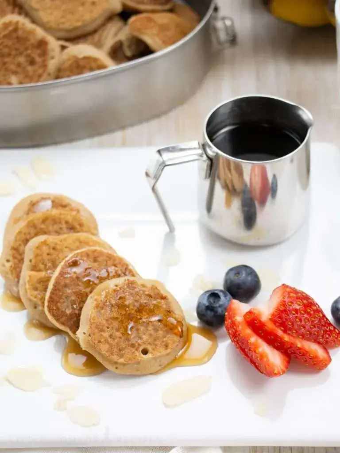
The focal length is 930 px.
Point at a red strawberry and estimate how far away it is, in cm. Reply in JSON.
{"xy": [287, 341], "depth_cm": 37.4}
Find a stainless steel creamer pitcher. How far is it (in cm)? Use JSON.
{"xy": [246, 176], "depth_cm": 40.7}
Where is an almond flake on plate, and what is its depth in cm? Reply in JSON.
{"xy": [186, 390], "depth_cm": 38.0}
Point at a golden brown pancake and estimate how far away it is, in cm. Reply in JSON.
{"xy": [132, 326], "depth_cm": 38.5}
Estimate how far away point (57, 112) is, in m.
0.505
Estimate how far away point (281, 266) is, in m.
0.430
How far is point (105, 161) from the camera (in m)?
0.486
